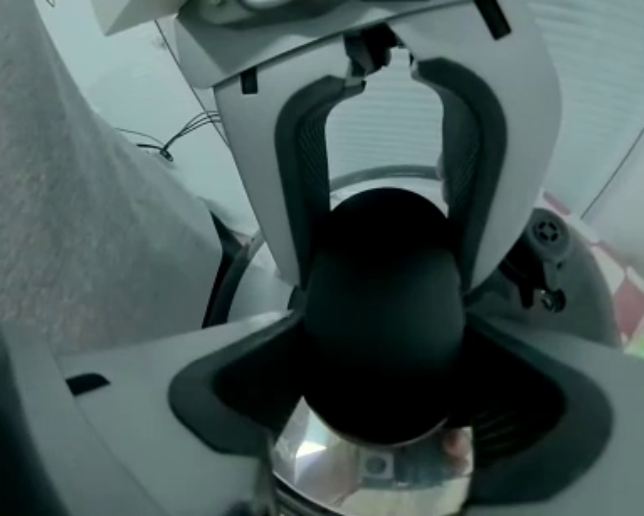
Query: How long would a straight line from the spot at (432, 37) to the spot at (409, 138) be, in m?
Result: It's about 0.459 m.
Query: How long would a straight line from the spot at (352, 32) to the spot at (281, 125) be, in m?
Result: It's about 0.043 m.
Query: How long would a straight line from the spot at (431, 298) to the spot at (385, 113) be, in m?
Result: It's about 0.459 m.
Query: For the spot at (352, 32) and the spot at (409, 138), which is farther from the camera?
Result: The farther one is the spot at (409, 138).
Query: What's the z-distance of the spot at (385, 113) from the camera, in m?
Result: Close to 0.424 m.
Query: When you look at this picture and think about how far things are from the camera, which would you say is nearer, the spot at (281, 125) or the spot at (276, 24)?
Result: the spot at (276, 24)
